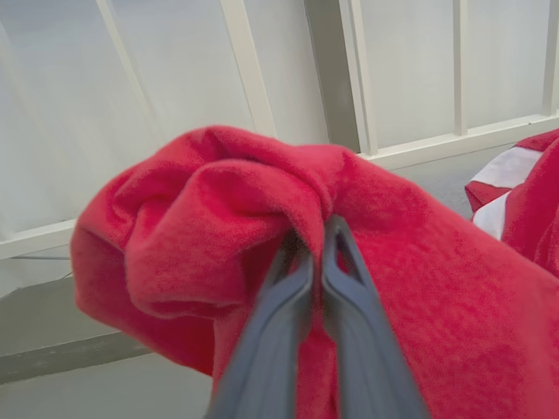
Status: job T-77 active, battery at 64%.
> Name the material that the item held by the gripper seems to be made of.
Soft fabric
> Depth estimate for the point at 3,310, please.
92.2 centimeters.
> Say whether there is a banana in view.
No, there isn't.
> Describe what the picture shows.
A grey gripper is pinching a bunched-up piece of red cloth, with another red and white cloth to the right and pale panels with white bars behind.
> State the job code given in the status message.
The job code is T-77.
